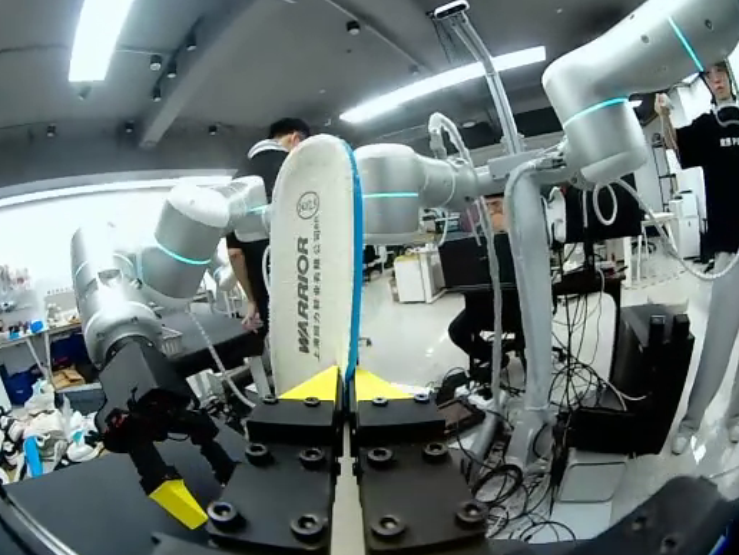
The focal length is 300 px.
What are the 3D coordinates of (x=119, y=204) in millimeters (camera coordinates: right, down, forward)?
(-3786, -1063, 3347)

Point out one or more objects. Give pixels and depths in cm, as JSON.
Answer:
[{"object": "insole", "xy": [317, 258], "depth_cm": 12.6}]

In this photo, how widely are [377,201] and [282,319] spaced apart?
392 millimetres

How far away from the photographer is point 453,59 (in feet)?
10.715

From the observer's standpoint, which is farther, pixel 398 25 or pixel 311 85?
pixel 311 85

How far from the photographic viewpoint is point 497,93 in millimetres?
731

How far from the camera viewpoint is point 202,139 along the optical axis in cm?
408.3

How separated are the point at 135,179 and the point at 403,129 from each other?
4.473 meters

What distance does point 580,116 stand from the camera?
0.281 metres

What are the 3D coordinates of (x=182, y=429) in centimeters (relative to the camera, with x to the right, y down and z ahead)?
(-17.6, 15.1, 22.4)

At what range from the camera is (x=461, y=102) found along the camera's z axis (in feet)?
14.439

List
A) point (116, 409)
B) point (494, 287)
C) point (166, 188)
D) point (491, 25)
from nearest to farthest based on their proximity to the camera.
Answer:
point (116, 409)
point (494, 287)
point (491, 25)
point (166, 188)

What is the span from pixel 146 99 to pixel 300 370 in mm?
4290

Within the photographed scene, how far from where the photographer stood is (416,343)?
2.844 metres

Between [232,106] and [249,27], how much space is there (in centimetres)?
220.8

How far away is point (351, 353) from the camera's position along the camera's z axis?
11.4cm

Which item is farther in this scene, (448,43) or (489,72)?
(448,43)

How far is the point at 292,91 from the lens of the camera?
3701mm
